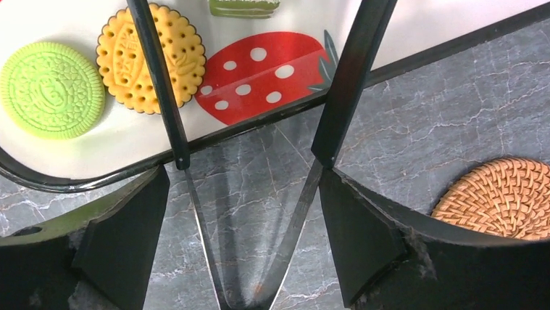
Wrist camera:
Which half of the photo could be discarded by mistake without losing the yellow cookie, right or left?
right
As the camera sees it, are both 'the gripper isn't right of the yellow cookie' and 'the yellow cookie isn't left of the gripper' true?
no
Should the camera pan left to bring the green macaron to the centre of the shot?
yes
